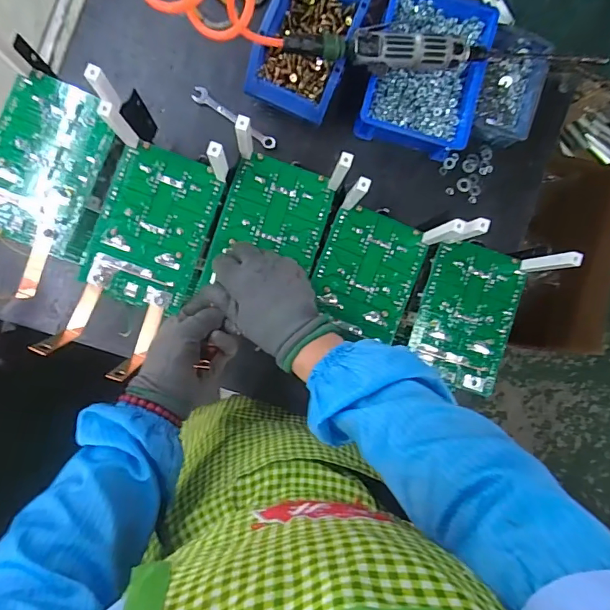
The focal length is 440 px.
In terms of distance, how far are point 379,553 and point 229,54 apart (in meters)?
0.622

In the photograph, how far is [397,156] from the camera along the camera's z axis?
24.92 inches

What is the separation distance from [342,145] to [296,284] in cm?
28.7

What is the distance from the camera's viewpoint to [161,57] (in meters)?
0.597

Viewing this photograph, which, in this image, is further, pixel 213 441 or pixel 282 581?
pixel 213 441

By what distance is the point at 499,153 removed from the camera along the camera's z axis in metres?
0.638

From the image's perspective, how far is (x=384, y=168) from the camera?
2.065ft

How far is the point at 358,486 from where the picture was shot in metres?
0.444

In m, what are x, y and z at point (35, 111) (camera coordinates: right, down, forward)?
(-0.283, -0.203, 0.459)

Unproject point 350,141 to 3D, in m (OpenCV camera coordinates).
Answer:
(0.064, -0.232, 0.622)

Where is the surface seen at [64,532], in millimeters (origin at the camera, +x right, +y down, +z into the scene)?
(-183, 173, 333)

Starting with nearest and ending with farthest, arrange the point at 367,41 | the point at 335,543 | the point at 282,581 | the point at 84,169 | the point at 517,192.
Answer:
the point at 282,581, the point at 335,543, the point at 84,169, the point at 367,41, the point at 517,192

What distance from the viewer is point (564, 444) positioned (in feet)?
4.585

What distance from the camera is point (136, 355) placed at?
47.6 cm

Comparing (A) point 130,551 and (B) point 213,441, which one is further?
(B) point 213,441

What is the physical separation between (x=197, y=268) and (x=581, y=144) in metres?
1.397

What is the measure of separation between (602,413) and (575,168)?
2.596 ft

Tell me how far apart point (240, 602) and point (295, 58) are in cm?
58.8

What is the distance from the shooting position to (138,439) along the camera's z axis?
0.384 metres

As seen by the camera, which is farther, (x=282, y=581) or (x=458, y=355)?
(x=458, y=355)

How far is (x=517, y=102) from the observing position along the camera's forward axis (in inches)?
24.62

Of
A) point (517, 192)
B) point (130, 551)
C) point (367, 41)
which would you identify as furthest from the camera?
point (517, 192)

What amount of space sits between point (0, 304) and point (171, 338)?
0.280 metres
